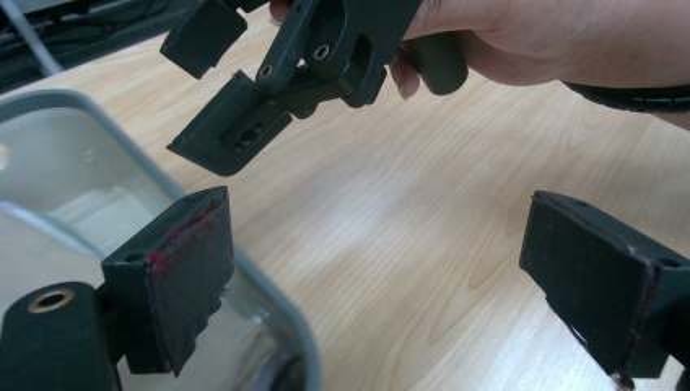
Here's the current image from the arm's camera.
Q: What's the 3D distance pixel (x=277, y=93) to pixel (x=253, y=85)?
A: 0.9 centimeters
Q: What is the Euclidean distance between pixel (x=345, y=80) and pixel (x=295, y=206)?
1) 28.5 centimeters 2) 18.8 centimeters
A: 2
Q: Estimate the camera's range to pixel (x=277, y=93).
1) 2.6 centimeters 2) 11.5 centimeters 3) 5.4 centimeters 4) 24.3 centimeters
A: 2
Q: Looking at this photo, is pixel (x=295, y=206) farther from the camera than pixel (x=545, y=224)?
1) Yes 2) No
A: 1
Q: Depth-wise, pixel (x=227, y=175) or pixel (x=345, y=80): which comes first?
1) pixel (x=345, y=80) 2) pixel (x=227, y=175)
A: 1
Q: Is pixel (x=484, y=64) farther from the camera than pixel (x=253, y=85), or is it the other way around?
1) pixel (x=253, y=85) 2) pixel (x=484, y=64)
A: 2
